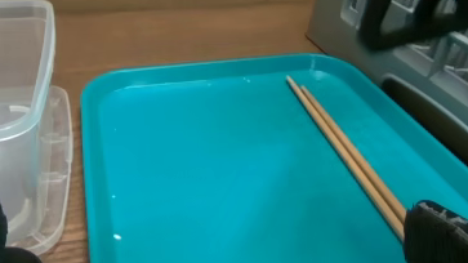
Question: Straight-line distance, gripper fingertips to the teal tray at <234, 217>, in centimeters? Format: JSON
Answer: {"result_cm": 22.2}

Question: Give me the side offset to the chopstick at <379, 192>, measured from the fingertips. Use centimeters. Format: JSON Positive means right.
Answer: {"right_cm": 13.6}

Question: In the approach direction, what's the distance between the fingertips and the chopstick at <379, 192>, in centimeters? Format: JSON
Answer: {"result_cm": 18.1}

